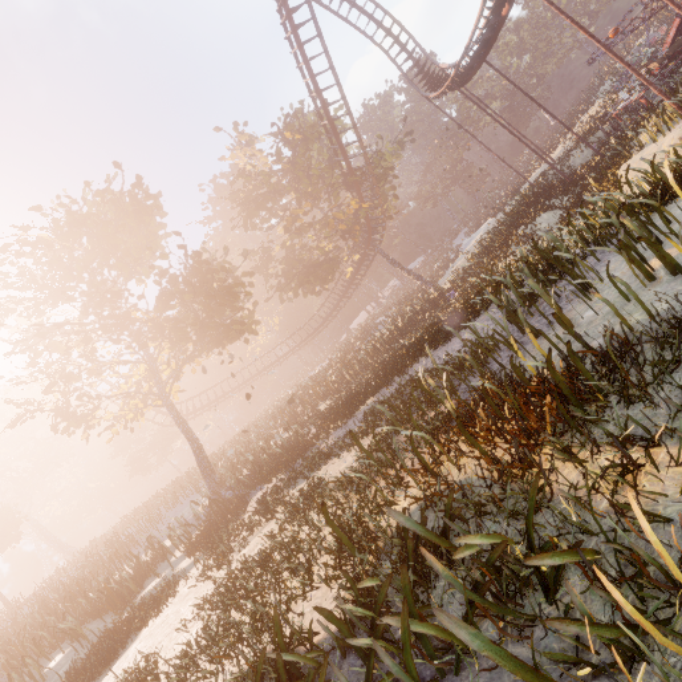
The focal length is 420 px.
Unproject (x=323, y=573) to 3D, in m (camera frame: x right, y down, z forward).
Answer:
(-0.26, 3.36, 6.24)

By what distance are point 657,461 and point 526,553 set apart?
1.22 m

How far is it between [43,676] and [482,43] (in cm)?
3142

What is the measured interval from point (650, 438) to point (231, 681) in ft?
18.8

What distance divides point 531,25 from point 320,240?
66000 mm

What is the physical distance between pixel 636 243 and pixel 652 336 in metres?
4.10

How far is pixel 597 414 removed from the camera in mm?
4219

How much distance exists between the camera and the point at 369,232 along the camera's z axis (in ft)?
111

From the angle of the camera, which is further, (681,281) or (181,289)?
(181,289)

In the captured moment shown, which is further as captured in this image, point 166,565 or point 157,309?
point 157,309

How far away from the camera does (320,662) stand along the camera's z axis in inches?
170

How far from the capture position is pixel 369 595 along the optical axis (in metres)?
4.62

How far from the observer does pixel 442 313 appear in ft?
77.1

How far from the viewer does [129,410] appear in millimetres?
20648

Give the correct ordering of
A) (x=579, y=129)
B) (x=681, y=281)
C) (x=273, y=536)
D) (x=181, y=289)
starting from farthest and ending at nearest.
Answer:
(x=579, y=129) → (x=181, y=289) → (x=273, y=536) → (x=681, y=281)

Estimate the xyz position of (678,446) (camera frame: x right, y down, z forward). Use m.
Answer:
(2.59, 0.80, 3.24)

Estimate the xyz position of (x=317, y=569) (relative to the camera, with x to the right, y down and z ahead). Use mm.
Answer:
(-337, 3327, 6288)

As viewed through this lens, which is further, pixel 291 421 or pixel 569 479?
pixel 291 421

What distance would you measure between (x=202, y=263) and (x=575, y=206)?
1818 cm

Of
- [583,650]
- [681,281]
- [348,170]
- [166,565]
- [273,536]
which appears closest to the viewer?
[583,650]

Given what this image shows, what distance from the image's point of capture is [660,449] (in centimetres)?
335

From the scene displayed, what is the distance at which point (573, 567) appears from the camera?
9.97 ft

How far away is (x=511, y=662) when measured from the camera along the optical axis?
2.19 m
